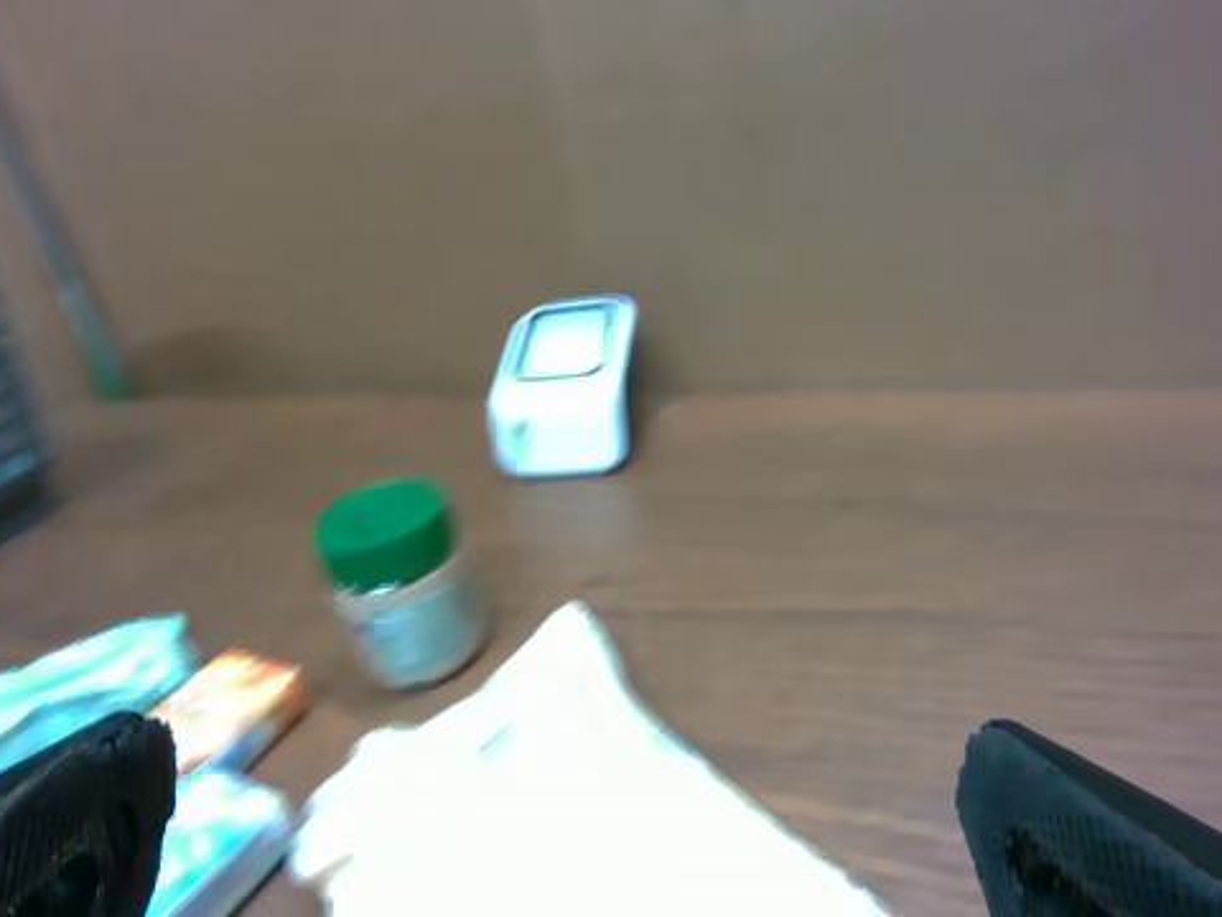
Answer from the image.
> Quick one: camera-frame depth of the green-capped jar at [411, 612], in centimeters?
37.9 cm.
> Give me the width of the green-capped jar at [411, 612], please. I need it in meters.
0.063 m.
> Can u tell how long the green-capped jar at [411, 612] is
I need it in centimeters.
9.8 cm.
